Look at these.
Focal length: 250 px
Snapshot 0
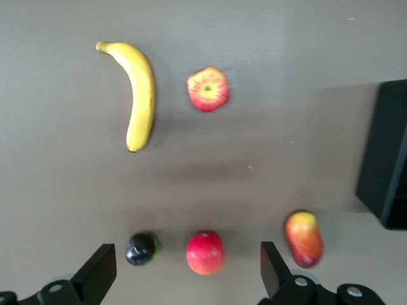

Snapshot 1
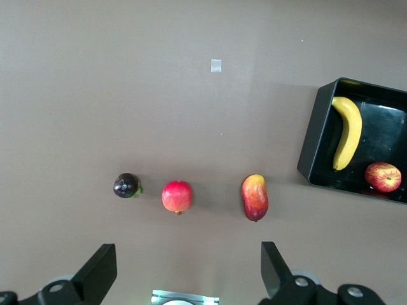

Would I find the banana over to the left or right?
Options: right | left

right

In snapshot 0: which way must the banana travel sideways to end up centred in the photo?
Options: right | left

right

